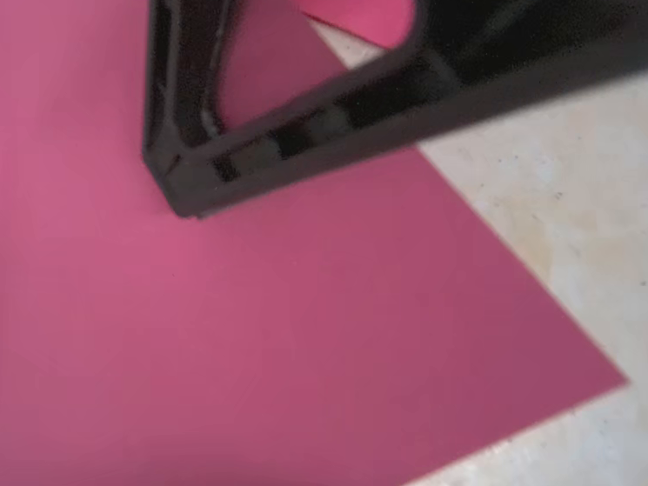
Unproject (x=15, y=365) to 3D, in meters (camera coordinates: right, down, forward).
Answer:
(-0.078, 0.030, 0.136)

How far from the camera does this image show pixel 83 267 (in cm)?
14.2

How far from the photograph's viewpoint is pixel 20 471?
0.440ft

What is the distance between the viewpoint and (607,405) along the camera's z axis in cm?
19.2

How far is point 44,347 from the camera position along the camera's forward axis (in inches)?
5.44

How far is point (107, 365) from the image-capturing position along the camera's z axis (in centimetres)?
14.1

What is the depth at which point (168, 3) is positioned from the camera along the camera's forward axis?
0.247 feet

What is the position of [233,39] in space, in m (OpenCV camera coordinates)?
(-0.014, -0.030, 0.091)

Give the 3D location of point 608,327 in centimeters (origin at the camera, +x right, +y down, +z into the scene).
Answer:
(7.6, 2.1, 19.6)

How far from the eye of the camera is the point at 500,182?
19.3 centimetres

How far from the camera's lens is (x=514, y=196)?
7.63 inches

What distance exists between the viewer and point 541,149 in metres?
0.199
